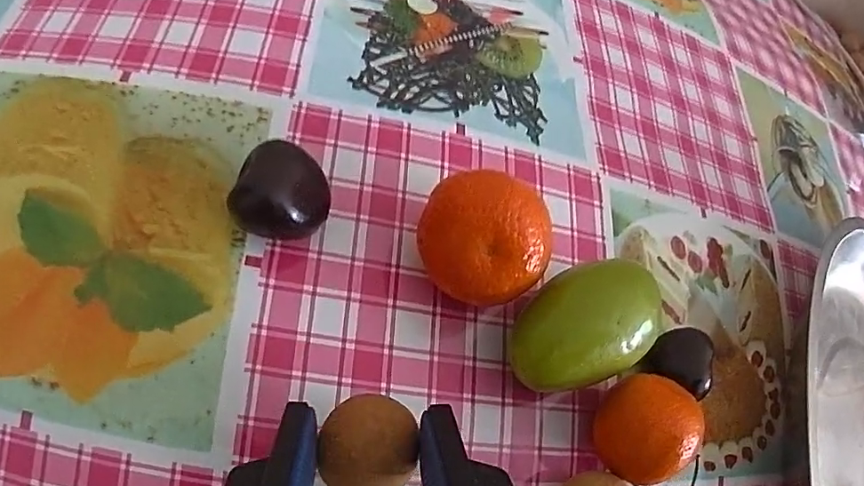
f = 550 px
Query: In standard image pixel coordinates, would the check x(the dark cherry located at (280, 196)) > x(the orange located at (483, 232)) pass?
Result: no
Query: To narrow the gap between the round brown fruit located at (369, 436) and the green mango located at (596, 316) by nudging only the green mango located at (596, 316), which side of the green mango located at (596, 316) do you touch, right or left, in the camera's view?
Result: right
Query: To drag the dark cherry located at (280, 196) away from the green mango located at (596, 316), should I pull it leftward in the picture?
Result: yes
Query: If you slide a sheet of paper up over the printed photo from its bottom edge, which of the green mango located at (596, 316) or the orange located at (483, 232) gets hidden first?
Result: the green mango
